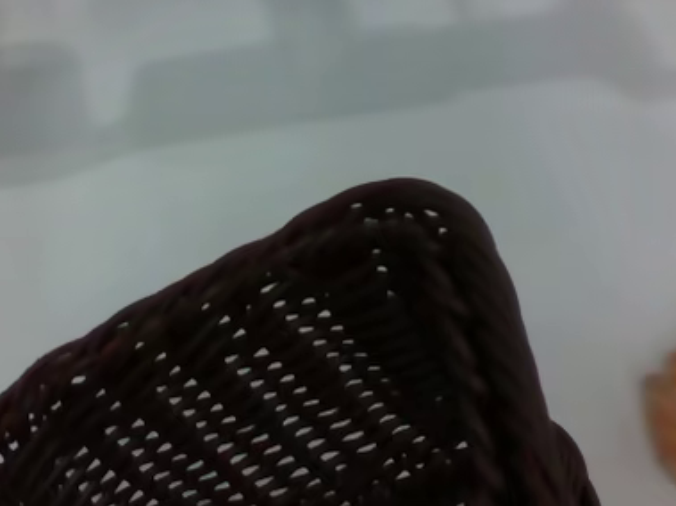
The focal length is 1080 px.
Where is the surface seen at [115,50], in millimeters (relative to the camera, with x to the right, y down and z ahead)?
(-112, -102, 536)

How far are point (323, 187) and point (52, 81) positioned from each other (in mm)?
150

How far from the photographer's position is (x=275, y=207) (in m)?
0.481

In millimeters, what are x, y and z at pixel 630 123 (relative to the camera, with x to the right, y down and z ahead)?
(136, -60, 510)

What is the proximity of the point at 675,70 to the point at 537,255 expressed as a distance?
0.135 metres

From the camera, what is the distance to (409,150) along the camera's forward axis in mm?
501

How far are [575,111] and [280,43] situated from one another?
14.8 cm

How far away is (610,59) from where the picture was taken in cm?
53.4

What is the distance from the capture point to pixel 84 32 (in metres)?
0.543

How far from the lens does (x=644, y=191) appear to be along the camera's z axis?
1.600 ft

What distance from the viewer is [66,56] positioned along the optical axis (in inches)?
21.00

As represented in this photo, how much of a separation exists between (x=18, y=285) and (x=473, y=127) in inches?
8.62

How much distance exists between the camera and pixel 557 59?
534mm

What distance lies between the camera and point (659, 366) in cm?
43.6

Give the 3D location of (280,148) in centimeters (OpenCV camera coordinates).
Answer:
(-2.7, -4.9, 50.1)

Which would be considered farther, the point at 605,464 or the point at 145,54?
the point at 145,54

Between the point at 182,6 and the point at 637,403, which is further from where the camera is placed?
the point at 182,6

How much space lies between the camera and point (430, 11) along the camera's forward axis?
0.552 m

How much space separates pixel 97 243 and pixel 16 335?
54mm

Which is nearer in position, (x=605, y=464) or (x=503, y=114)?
(x=605, y=464)

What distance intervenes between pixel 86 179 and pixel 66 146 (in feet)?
0.072
